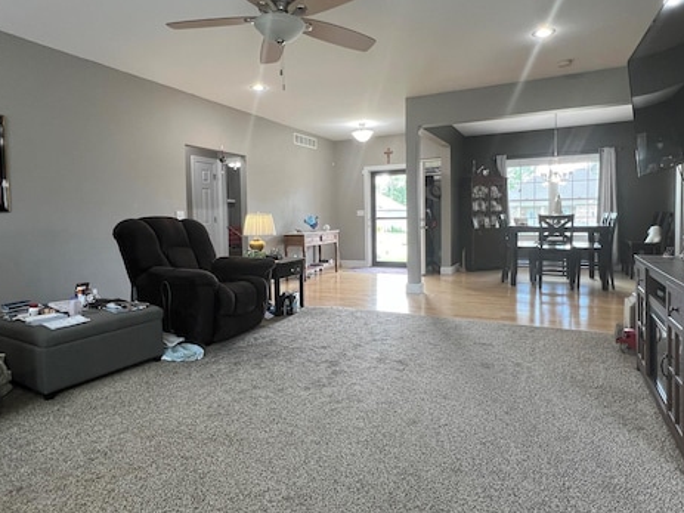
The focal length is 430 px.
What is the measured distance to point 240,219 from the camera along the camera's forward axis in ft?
20.4

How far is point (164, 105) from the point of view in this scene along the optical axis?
15.9ft

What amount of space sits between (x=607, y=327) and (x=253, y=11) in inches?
158

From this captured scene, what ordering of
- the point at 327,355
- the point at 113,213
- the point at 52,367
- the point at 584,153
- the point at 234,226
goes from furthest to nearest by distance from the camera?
1. the point at 584,153
2. the point at 234,226
3. the point at 113,213
4. the point at 327,355
5. the point at 52,367

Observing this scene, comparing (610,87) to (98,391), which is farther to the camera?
(610,87)

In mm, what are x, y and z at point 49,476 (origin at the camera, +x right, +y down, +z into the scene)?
(-1201, 898, 1827)

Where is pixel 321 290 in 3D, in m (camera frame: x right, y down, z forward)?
(-0.30, 0.47, 6.18)

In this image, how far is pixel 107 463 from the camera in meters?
1.91

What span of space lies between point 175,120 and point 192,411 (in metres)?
3.74

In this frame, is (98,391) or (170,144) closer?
(98,391)

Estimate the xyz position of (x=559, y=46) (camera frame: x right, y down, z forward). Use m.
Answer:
(1.96, -1.90, 3.81)

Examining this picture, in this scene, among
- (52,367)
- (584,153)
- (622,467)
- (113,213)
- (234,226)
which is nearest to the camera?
(622,467)

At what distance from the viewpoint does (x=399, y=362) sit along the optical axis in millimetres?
3137

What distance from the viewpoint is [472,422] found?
2.22m

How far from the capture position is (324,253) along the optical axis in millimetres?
8173

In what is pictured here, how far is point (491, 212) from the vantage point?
7.98m

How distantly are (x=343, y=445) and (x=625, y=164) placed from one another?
7394 millimetres

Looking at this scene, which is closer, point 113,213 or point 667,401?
point 667,401

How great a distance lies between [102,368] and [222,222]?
330 cm

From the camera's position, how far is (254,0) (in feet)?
7.65

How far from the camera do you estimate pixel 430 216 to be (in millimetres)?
7754

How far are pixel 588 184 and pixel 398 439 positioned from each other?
715 centimetres

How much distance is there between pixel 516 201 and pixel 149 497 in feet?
25.6
